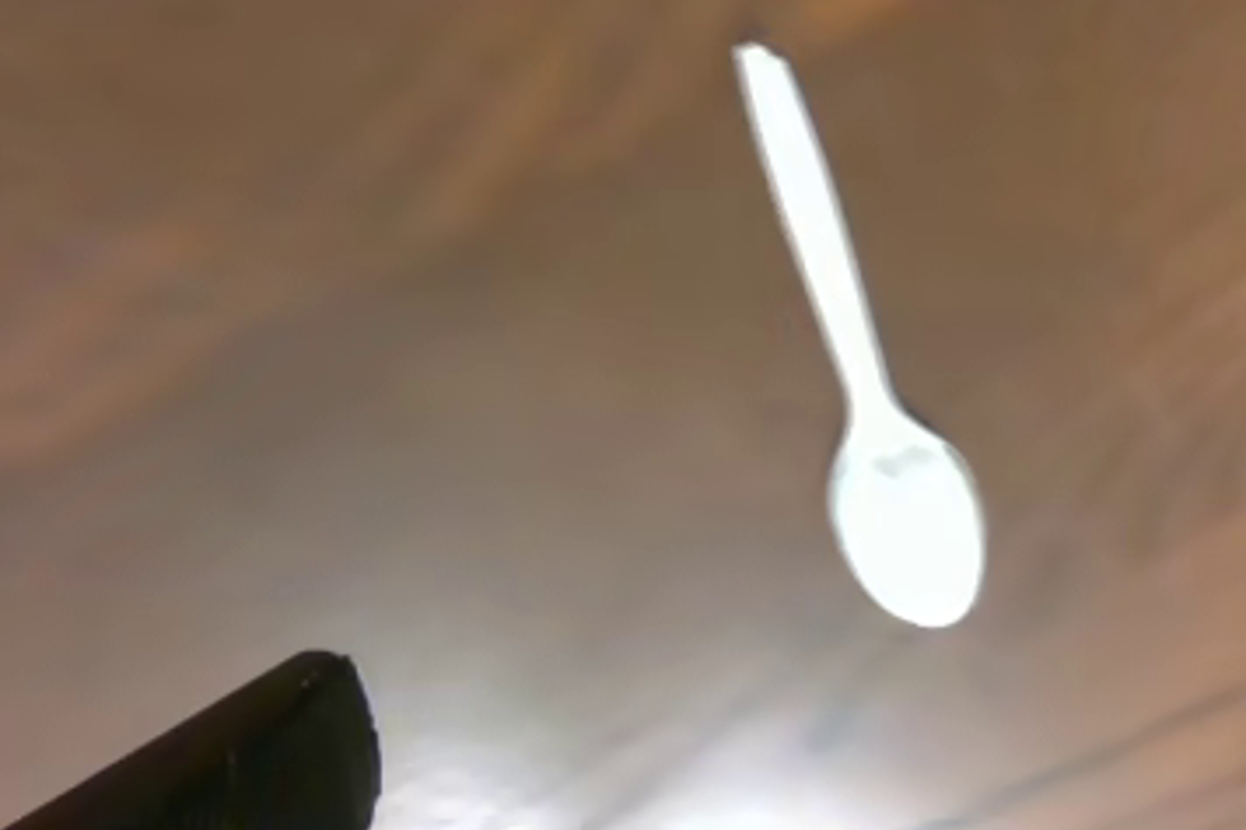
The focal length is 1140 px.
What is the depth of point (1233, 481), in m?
0.345
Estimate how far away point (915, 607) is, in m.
0.332
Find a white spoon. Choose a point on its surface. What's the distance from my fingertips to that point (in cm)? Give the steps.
Where the fingertips would meet: pixel (792, 741), depth: about 9.5 cm
White spoon: pixel (901, 488), depth: about 32.8 cm
Ahead = object depth - fingertip depth = 32.8 - 9.5 = 23.3 cm
Right of the fingertips: about 3.1 cm
Down from the fingertips: about 1.3 cm
Straight-line distance = sqrt(ahead^2 + right^2 + down^2) = sqrt(23.3^2 + 3.1^2 + 1.3^2) = 23.5 cm
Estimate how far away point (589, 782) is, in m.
0.321
